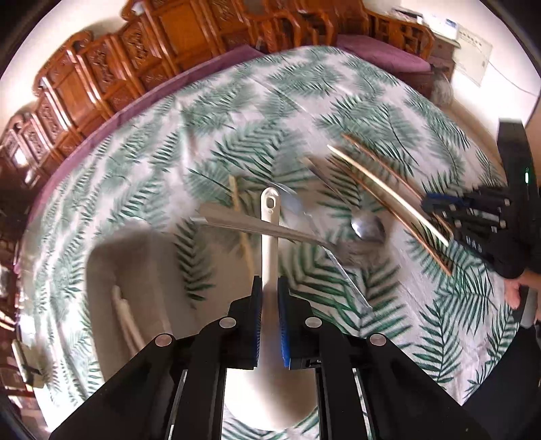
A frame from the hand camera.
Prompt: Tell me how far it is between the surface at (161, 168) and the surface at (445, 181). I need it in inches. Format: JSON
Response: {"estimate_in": 17.1}

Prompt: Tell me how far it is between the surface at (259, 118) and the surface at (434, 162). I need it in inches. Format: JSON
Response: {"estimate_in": 11.2}

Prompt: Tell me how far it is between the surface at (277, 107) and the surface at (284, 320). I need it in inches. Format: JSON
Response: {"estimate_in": 13.3}

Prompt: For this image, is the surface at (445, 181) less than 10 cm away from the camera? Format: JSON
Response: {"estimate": false}

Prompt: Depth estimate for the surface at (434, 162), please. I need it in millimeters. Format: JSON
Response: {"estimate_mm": 224}

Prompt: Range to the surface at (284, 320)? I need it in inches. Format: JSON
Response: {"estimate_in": 3.3}

